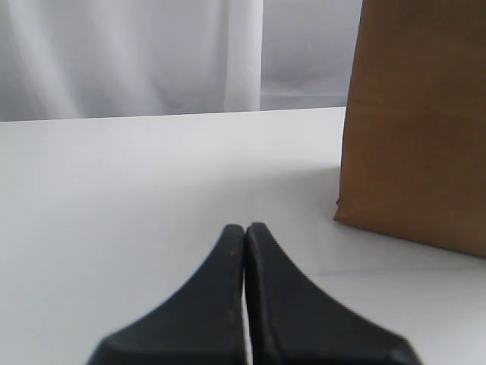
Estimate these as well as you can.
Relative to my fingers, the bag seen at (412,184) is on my right.
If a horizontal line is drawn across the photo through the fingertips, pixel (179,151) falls above it.
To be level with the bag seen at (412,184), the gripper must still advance 206 millimetres.
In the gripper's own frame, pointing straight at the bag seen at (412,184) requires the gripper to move down.
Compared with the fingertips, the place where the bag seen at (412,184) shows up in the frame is higher.
